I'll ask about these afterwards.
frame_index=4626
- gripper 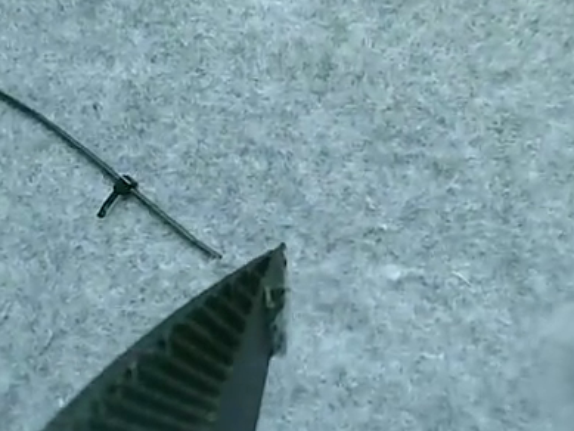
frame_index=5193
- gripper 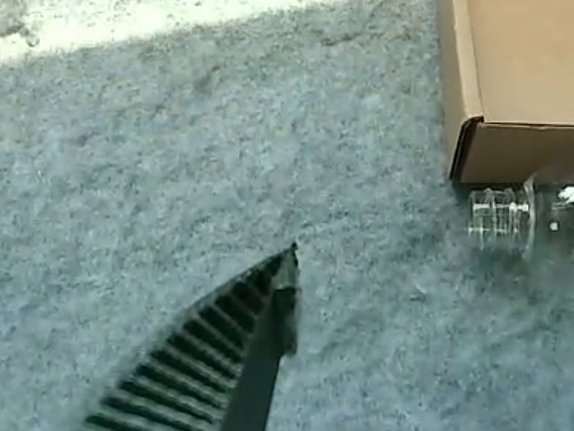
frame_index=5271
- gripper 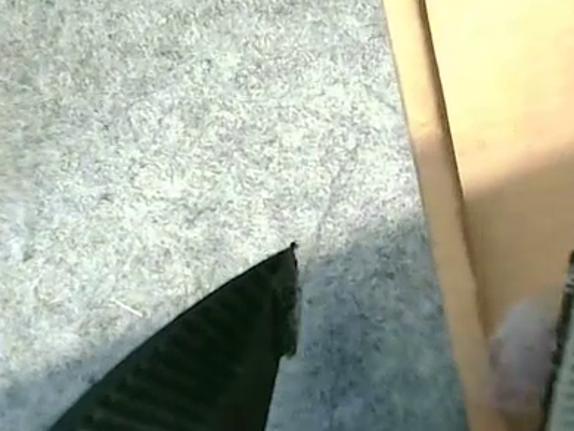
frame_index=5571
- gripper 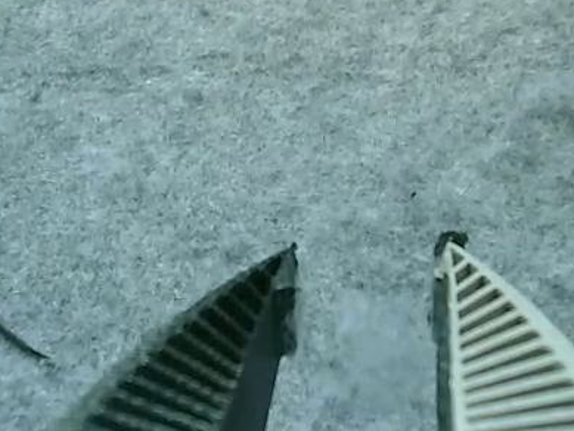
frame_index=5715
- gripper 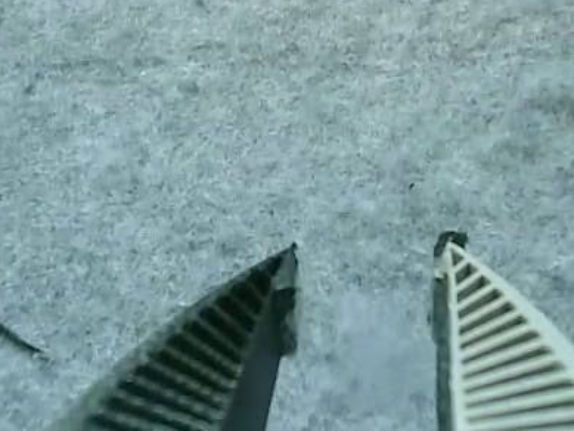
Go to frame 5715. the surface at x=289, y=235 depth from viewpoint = 20.0 cm
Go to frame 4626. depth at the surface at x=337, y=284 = 17.8 cm
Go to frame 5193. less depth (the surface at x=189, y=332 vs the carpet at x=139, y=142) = the surface at x=189, y=332
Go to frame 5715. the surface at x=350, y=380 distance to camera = 18.5 cm
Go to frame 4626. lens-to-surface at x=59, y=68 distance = 19.3 cm
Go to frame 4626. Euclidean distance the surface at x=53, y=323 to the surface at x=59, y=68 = 7.4 cm
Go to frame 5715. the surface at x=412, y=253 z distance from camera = 19.0 cm
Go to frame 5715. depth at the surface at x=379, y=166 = 19.9 cm
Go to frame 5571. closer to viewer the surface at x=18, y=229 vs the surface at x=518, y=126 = the surface at x=518, y=126
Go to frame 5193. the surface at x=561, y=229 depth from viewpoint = 19.5 cm
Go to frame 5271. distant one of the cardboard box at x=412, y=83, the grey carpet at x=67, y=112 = the grey carpet
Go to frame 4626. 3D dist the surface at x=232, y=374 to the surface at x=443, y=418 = 9.0 cm
